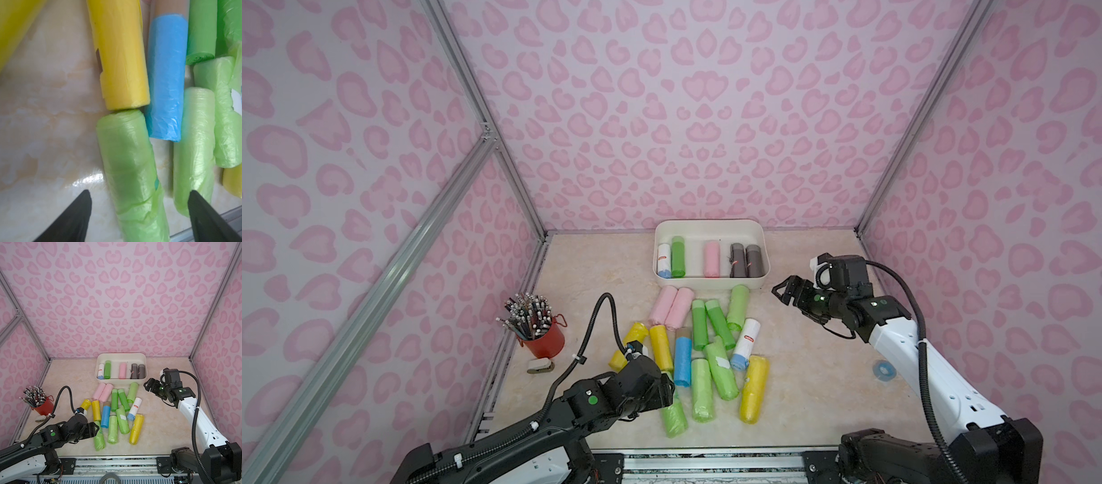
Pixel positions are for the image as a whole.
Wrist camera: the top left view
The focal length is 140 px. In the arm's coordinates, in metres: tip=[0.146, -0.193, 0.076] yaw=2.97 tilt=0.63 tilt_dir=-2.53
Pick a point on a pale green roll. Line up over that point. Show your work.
Pale green roll: at (128, 150)
Where the gripper would land: (124, 180)
Gap right in the image ≈ 0.002 m
Gap up in the image ≈ 0.025 m
Image right, in the arm's axes = (cos(yaw), sin(yaw)) = (cos(2.97), sin(2.97)) = (-0.985, 0.171)
Image up, in the arm's axes = (-sin(yaw), cos(yaw)) = (-0.171, -0.985)
Move = gap right × image right + gap up × image up = 0.002 × (-0.985, 0.171) + 0.025 × (-0.171, -0.985) = (-0.006, -0.024) m
Target = tip + move = (0.146, -0.193) + (-0.006, -0.024) = (0.140, -0.217) m
Distance to move = √((-0.006)² + (-0.024)²) = 0.025 m
Lined up before moving (within 0.02 m)? 0.025 ≥ 0.02, so no
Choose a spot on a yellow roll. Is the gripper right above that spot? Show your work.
Yellow roll: at (121, 54)
Where the gripper would land: (124, 180)
Gap right in the image ≈ -0.002 m
Gap up in the image ≈ 0.102 m
Image right, in the arm's axes = (cos(yaw), sin(yaw)) = (cos(2.97), sin(2.97)) = (-0.985, 0.171)
Image up, in the arm's axes = (-sin(yaw), cos(yaw)) = (-0.171, -0.985)
Move = gap right × image right + gap up × image up = -0.002 × (-0.985, 0.171) + 0.102 × (-0.171, -0.985) = (-0.015, -0.101) m
Target = tip + move = (0.146, -0.193) + (-0.015, -0.101) = (0.131, -0.294) m
Distance to move = √((-0.015)² + (-0.101)²) = 0.102 m
Lined up (within 0.02 m)? 0.102 ≥ 0.02, so no
